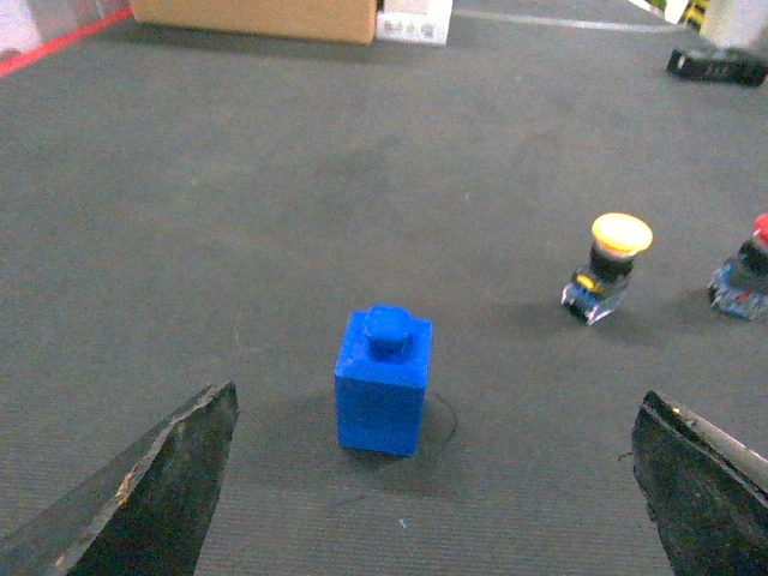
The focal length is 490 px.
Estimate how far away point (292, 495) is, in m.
0.262
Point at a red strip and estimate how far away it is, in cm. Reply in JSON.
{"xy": [52, 45], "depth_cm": 80.5}
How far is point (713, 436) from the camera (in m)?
0.081
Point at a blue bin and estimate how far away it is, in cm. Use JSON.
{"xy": [382, 365], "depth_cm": 24.0}
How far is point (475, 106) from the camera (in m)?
0.721
